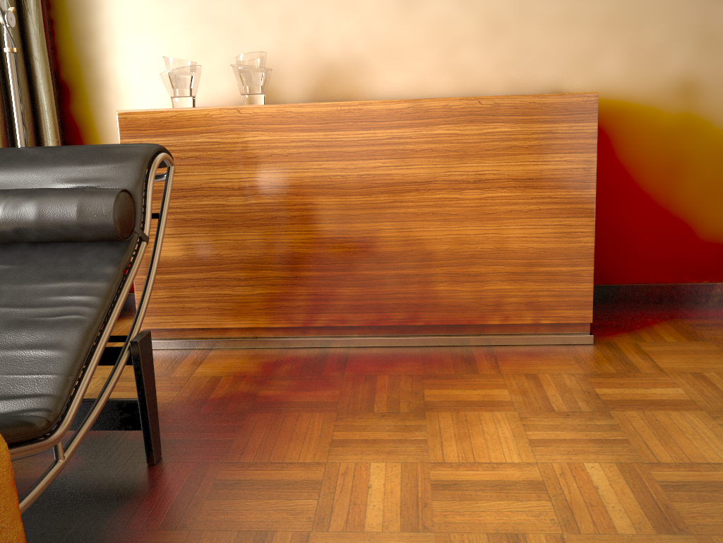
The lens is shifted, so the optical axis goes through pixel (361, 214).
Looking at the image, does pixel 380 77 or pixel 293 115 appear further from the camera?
pixel 380 77

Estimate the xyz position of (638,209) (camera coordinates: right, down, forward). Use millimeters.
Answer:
(1151, -23, 2590)

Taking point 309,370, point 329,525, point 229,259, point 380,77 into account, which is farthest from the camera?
point 380,77

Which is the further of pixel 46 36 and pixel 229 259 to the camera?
pixel 46 36

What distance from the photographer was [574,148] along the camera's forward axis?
2134 millimetres

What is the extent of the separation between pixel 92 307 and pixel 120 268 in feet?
0.43

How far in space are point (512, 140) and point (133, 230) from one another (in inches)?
49.8

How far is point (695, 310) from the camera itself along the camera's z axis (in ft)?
8.47

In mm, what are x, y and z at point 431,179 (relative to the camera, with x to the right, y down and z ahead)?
(243, -126, 2182)

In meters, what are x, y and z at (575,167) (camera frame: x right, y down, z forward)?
(0.74, -0.16, 2.14)

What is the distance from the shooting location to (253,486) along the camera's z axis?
4.85 feet

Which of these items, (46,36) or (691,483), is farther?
(46,36)

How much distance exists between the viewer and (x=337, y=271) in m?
2.26

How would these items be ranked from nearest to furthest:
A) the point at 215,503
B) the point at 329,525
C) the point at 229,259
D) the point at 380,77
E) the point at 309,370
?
1. the point at 329,525
2. the point at 215,503
3. the point at 309,370
4. the point at 229,259
5. the point at 380,77

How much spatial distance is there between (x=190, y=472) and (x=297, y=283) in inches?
33.5

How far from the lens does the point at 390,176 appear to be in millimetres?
2188

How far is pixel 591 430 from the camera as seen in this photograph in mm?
1673

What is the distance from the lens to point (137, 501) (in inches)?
56.6

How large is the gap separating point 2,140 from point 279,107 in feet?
3.53

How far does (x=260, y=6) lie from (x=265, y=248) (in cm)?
101

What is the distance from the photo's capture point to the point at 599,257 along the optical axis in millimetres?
2633

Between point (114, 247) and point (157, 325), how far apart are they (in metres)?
0.86

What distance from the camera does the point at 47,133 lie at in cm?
245
